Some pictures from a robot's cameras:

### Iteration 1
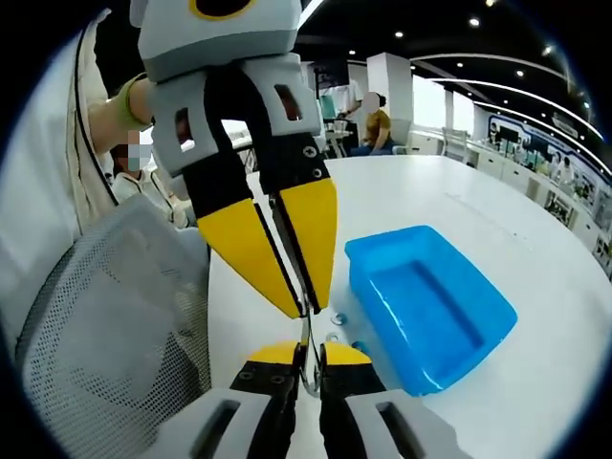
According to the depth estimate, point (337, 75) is 1.27 meters from the camera.

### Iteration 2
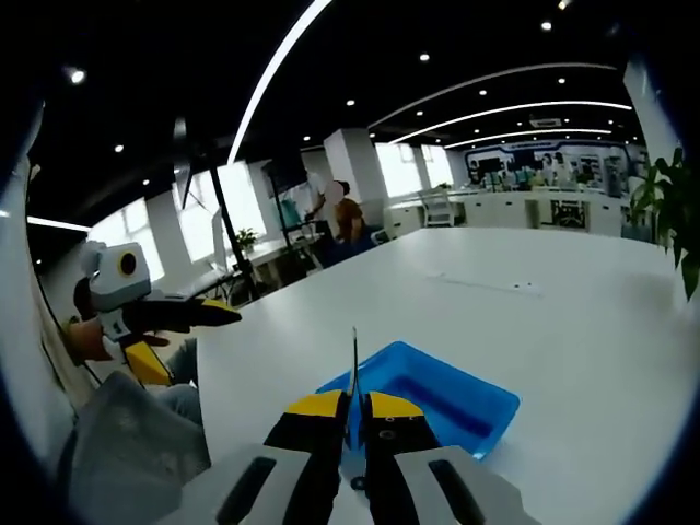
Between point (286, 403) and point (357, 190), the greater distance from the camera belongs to point (357, 190).
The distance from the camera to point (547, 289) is 0.34 meters.
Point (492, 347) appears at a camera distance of 0.27 meters.

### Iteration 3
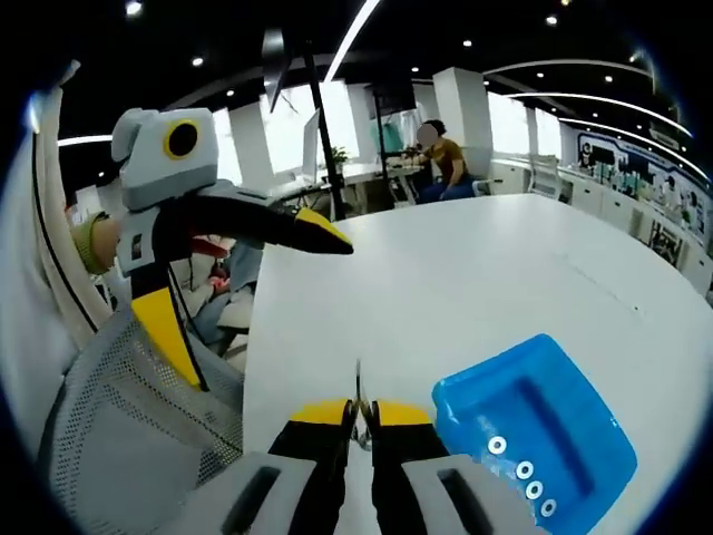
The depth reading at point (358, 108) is 3.23 meters.
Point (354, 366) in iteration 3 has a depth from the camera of 0.24 meters.
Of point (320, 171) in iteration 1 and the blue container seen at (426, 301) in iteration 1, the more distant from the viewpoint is the blue container seen at (426, 301) in iteration 1.
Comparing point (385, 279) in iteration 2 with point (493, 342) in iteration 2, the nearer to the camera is point (493, 342) in iteration 2.
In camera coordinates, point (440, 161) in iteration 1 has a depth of 0.78 meters.
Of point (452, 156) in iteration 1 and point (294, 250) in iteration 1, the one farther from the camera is point (452, 156) in iteration 1.
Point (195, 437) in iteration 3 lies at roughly 0.15 meters from the camera.
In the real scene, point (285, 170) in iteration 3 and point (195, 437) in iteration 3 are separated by 4.16 meters, point to point.
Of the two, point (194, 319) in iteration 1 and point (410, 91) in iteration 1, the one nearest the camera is point (194, 319) in iteration 1.
